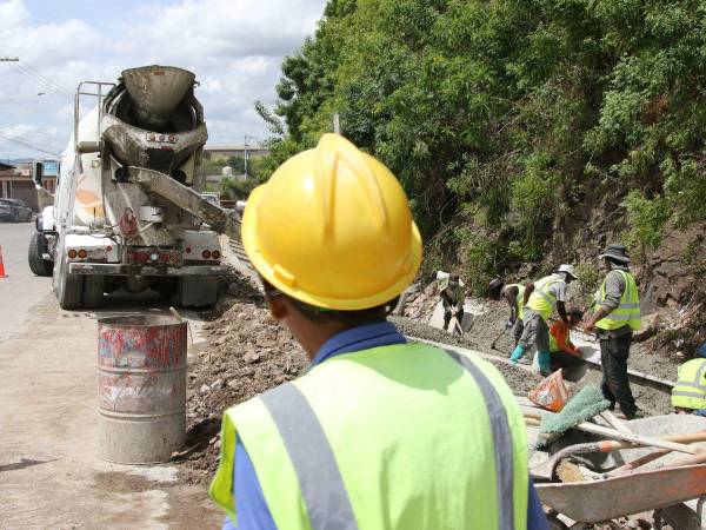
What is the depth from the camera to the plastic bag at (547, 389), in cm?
525.0
